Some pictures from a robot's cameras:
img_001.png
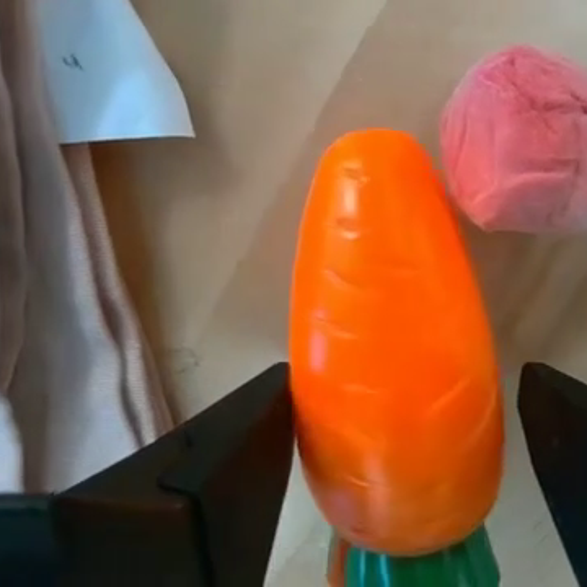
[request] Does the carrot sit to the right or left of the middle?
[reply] right
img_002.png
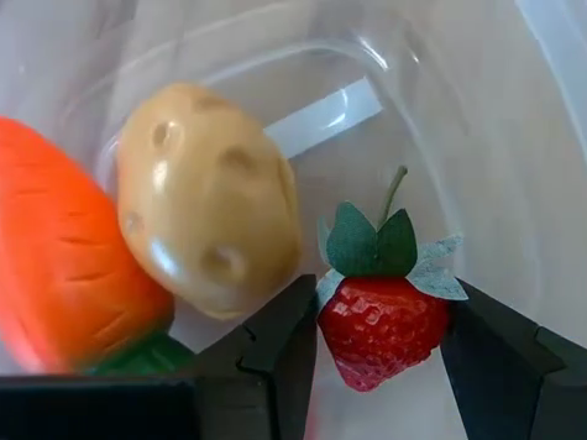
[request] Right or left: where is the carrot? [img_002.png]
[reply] left
